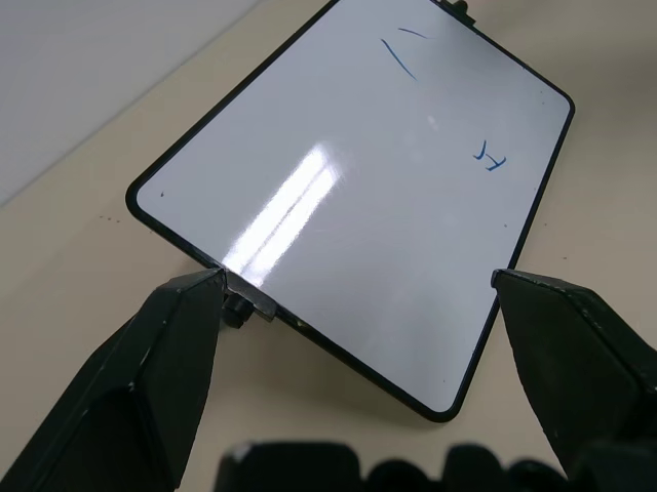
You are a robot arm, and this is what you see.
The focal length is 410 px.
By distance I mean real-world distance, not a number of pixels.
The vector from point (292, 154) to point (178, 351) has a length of 0.158 metres.
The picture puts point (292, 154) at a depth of 0.213 metres.
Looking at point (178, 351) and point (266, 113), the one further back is point (266, 113).
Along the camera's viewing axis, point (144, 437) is 0.062 metres out.
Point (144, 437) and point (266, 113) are 0.181 metres apart.
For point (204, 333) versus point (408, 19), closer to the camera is point (204, 333).
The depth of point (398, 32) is 0.266 metres.
